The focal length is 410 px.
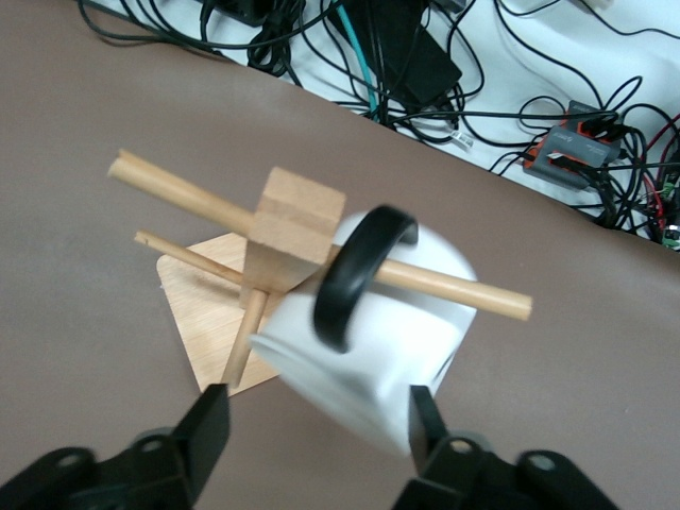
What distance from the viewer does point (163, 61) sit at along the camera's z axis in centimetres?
47.5

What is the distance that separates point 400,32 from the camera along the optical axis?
536 mm

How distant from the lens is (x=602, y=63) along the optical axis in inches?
25.58

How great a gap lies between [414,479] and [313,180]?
16.94 inches

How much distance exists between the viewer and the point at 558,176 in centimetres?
57.3

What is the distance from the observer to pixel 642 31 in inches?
26.91

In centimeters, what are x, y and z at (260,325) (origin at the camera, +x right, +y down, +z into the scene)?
(-5.0, 4.0, 24.9)

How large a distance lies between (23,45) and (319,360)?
1.663ft

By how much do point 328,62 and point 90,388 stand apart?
0.46m

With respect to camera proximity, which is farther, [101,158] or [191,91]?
[191,91]

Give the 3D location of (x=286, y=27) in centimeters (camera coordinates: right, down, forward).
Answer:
(-7.0, -28.6, 50.4)

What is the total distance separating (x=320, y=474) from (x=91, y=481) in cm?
37.4

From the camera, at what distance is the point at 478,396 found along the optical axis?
0.49 metres

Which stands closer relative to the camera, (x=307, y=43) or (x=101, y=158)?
(x=101, y=158)

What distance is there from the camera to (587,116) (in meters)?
0.53

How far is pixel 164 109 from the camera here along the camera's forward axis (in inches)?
18.29

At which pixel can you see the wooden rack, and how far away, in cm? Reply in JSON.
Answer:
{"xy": [292, 223], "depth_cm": 12.6}

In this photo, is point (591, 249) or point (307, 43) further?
point (591, 249)

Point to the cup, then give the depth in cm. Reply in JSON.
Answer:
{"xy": [367, 341], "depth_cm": 17.2}
